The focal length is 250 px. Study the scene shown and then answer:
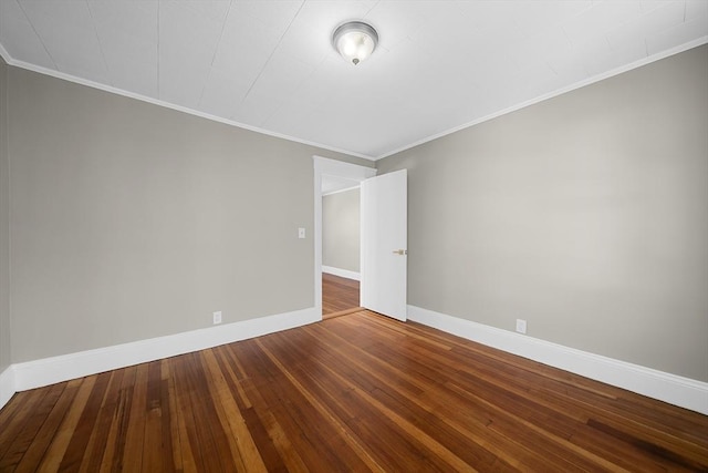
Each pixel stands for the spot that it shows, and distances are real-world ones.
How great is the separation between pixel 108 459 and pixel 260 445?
0.79 metres

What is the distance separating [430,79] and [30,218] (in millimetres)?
3367

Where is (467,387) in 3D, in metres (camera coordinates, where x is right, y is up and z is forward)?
(0.91, -1.21, 1.98)

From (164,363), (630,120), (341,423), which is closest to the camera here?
(341,423)

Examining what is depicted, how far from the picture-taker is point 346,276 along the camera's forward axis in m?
6.98

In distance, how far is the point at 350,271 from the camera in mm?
6863

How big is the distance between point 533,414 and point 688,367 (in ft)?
3.77

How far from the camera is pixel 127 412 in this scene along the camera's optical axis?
168cm

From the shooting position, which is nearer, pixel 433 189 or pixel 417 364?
pixel 417 364

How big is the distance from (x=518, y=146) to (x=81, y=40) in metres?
3.65

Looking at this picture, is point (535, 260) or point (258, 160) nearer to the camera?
point (535, 260)

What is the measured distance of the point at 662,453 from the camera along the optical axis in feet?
4.53

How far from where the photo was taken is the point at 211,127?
269 cm

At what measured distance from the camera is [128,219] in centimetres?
226

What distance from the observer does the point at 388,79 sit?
2.07 m

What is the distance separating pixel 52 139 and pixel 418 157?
3676mm

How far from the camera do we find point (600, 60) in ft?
6.15

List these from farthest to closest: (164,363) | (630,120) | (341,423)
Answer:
(164,363)
(630,120)
(341,423)

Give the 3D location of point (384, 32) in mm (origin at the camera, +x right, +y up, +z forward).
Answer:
(197, 1318, 1593)

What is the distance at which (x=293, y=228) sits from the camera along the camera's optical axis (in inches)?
129

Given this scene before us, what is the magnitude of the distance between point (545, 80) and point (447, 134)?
3.65ft

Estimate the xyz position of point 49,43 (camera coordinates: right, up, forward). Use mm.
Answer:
(-2087, 1318, 1685)

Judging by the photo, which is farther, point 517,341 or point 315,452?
point 517,341
